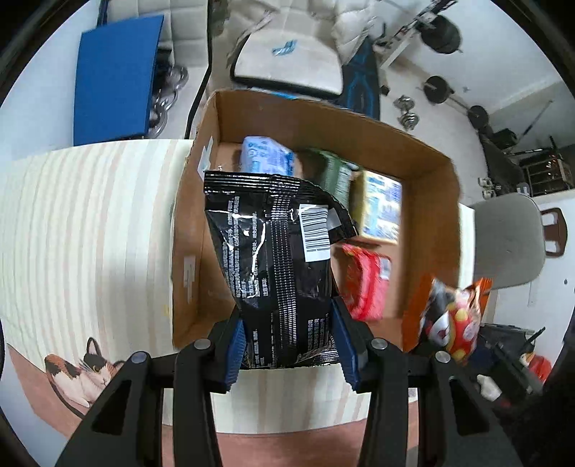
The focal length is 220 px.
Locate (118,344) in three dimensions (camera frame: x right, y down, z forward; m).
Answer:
(-0.240, 0.142, 0.216)

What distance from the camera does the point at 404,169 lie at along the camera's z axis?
285 mm

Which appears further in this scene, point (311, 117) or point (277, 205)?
point (311, 117)

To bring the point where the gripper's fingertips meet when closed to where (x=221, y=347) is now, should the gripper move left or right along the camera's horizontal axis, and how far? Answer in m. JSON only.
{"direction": "left", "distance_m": 0.025}

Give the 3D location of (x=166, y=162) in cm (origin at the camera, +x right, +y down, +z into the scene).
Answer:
(-16.4, -10.8, 24.8)

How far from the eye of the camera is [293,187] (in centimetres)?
9.8

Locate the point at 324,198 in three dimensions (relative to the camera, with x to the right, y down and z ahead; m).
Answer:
(0.016, -0.021, 0.100)

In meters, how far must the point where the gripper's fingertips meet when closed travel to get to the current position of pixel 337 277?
0.167

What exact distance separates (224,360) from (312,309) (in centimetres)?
4.8

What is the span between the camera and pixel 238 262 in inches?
3.60

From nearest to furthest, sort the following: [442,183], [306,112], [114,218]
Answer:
[306,112] → [114,218] → [442,183]

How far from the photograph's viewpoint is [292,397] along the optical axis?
0.884 feet

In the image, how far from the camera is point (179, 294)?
169 mm

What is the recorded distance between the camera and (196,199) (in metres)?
0.197

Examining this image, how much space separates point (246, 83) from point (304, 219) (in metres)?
0.740

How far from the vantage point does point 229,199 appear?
9.0 cm

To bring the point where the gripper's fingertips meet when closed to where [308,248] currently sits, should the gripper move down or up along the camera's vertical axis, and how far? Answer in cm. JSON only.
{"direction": "up", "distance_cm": 3.2}

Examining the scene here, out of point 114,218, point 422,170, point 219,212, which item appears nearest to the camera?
point 219,212

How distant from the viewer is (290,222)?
0.097 meters

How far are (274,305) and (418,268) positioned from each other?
0.279 m

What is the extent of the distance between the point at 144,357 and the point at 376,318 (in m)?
0.273

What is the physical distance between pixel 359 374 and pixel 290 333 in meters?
0.042

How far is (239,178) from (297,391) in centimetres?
30.7

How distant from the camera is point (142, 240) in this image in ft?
0.778

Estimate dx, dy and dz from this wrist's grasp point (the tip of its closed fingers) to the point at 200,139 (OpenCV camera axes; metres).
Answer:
(-0.080, -0.128, 0.041)

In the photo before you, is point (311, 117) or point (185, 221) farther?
point (311, 117)
